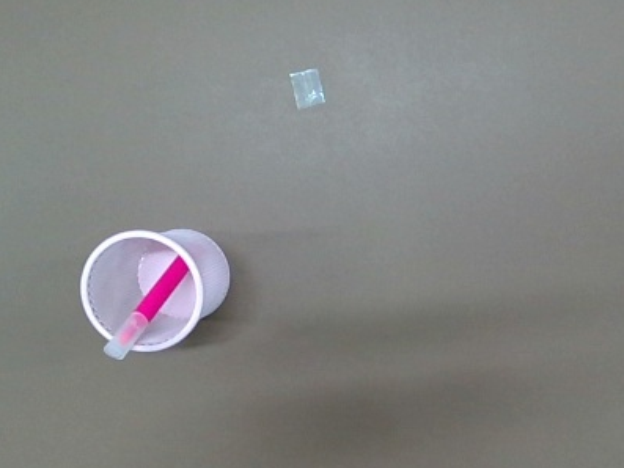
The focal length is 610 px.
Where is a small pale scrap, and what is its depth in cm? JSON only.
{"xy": [307, 88], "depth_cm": 51.7}
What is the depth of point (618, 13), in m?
0.507
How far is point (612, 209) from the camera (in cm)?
53.4
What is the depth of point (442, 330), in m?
0.551
